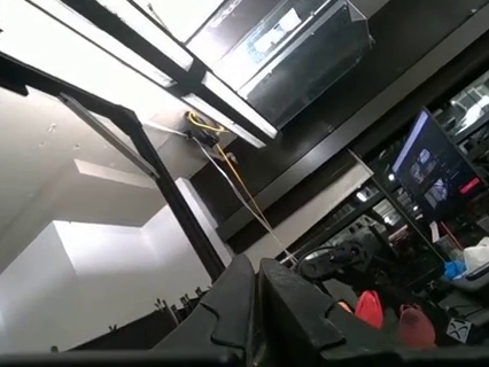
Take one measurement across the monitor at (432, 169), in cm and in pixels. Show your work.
True size ≈ 31.3 cm
Endpoints: (407, 137), (460, 206)
Size in pixels = √((460 - 407)² + (206 - 137)²) = 87 px
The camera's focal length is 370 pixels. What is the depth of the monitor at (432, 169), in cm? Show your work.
Distance = focal length · true size / size in pixels = 370 · 31.3 / 87 = 133.1 cm
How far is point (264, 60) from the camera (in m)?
2.736
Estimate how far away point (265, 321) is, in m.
0.095
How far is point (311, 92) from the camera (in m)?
3.405
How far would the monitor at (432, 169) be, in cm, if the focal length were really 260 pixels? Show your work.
Distance = focal length · true size / size in pixels = 260 · 31.3 / 87 = 93.5 cm
